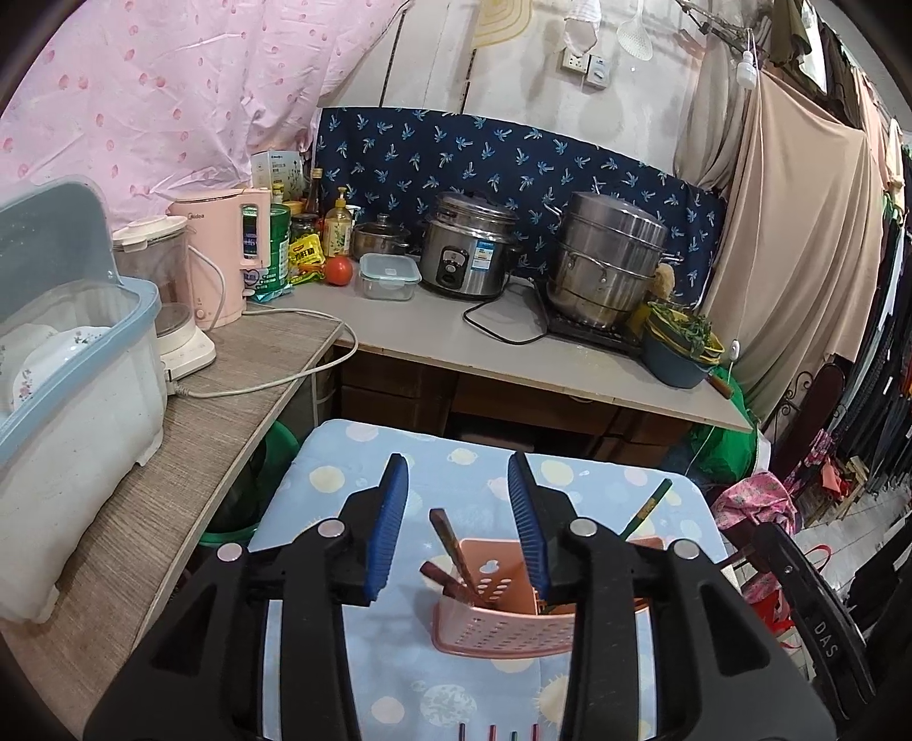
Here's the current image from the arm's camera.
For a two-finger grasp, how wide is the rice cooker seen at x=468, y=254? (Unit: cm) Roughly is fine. 25 centimeters
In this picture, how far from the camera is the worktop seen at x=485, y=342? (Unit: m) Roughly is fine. 0.76 meters
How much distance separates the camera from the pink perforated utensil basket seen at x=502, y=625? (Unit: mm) 206 millimeters
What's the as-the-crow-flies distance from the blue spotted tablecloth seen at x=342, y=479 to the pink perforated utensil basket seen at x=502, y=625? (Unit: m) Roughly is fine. 0.29 meters
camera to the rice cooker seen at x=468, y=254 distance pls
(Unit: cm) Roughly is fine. 85 centimeters
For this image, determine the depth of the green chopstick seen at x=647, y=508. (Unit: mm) 238 millimeters
